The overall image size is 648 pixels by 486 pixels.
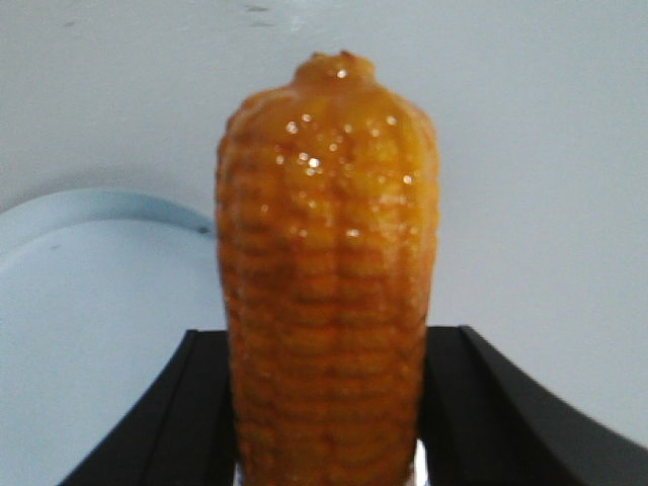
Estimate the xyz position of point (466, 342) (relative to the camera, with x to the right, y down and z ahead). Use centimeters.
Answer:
(3.0, 2.3, 10.4)

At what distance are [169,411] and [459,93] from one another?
19.9 centimetres

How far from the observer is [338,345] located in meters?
0.082

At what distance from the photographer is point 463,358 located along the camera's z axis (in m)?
0.100

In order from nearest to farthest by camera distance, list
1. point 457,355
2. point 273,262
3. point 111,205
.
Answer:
1. point 273,262
2. point 457,355
3. point 111,205

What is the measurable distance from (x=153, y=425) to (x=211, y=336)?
0.087 ft

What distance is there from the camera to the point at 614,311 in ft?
0.760

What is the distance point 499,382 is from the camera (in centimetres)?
8.8

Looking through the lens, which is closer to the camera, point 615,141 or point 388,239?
point 388,239

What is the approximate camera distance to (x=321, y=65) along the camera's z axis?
0.300ft

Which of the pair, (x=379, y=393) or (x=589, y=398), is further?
(x=589, y=398)

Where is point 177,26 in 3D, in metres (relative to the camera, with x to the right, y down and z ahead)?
(-0.067, -0.096, 0.236)

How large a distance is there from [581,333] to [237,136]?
0.686ft

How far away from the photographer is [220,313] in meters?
0.230

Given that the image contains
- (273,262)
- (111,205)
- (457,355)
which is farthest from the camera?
(111,205)

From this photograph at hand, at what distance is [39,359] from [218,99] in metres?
0.144

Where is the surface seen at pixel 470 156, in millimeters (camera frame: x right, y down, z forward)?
(70, -35, 234)

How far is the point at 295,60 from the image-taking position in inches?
9.27

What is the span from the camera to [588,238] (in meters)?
0.233

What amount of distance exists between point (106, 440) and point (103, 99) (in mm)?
197

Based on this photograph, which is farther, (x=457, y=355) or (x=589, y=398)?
(x=589, y=398)

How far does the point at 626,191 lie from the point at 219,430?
224 mm

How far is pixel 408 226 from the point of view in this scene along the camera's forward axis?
0.084 meters
